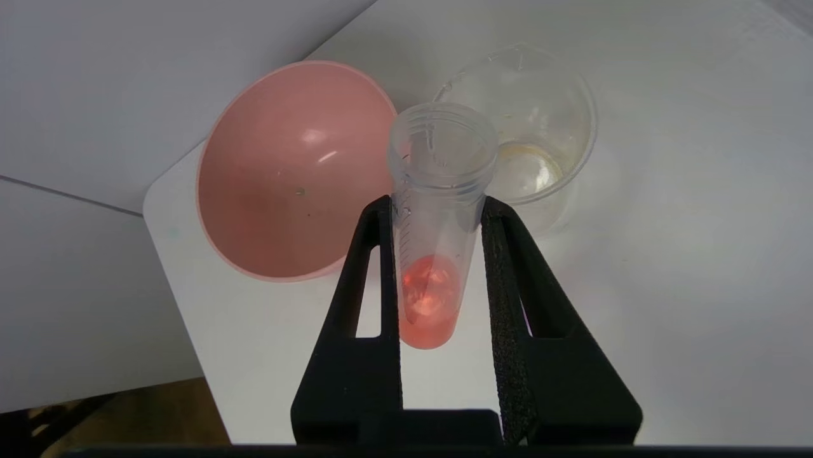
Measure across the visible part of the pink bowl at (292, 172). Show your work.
Physical span ≈ 14.9 cm
Edges: (231, 264), (360, 72)
Span in the image = √((360 - 231)² + (264 - 72)²) = 231 px
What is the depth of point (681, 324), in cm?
24.9
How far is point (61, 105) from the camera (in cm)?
28.9
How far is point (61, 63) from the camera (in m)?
0.268
